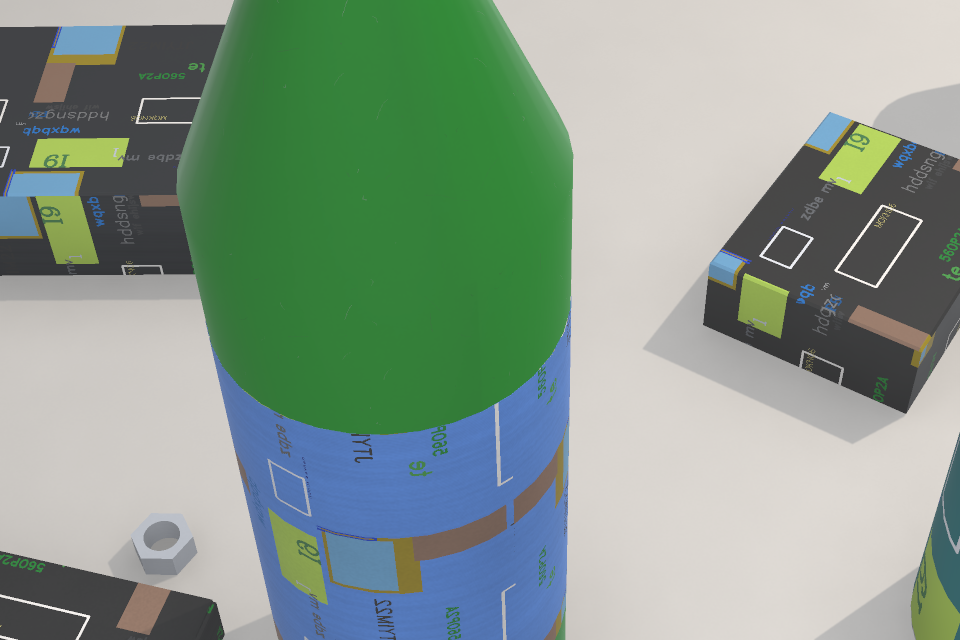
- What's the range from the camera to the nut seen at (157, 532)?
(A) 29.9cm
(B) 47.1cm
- (B)
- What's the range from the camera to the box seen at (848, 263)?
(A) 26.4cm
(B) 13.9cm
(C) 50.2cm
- (C)
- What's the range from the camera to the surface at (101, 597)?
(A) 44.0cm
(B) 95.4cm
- (A)
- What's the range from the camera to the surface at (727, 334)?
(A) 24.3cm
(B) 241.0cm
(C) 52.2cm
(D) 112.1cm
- (C)
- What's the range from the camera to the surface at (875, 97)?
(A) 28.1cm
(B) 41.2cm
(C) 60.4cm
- (C)
